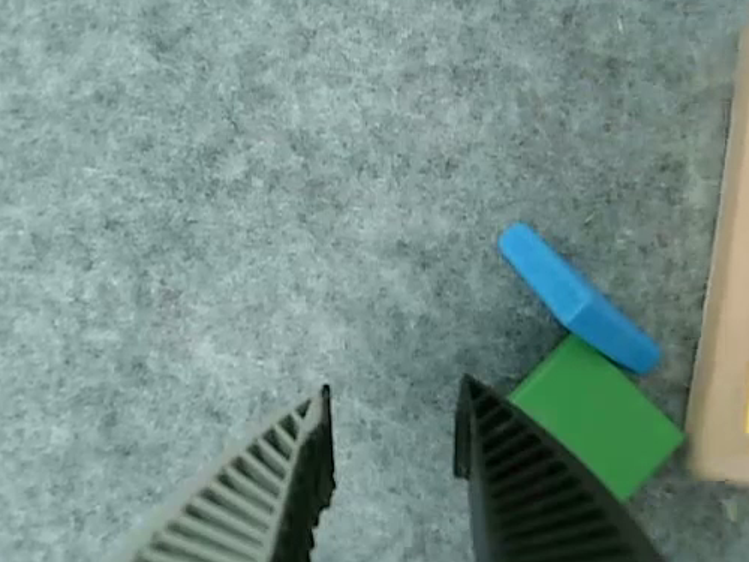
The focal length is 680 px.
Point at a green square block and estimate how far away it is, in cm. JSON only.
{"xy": [574, 394], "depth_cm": 15.7}
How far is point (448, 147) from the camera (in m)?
0.17
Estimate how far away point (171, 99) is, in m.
0.17
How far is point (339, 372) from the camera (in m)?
0.17
